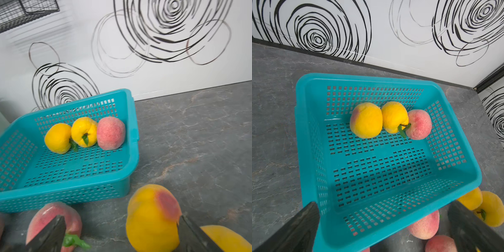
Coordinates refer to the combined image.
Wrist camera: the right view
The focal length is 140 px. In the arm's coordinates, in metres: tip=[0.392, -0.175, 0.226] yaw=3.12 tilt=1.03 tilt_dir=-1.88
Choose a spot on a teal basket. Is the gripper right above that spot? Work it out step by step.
Teal basket: at (464, 165)
Where the gripper would land: (336, 208)
Gap right in the picture ≈ 0.275 m
Gap up in the picture ≈ 0.083 m
Picture right, in the arm's axes = (cos(yaw), sin(yaw)) = (cos(3.12), sin(3.12)) = (-1.000, 0.022)
Picture up, in the arm's axes = (-sin(yaw), cos(yaw)) = (-0.022, -1.000)
Move = gap right × picture right + gap up × picture up = 0.275 × (-1.000, 0.022) + 0.083 × (-0.022, -1.000) = (-0.277, -0.077) m
Goal = tip + move = (0.392, -0.175) + (-0.277, -0.077) = (0.115, -0.252) m
Distance to move = √((-0.277)² + (-0.077)²) = 0.288 m
Lined up (within 0.02 m)? 0.288 ≥ 0.02, so no
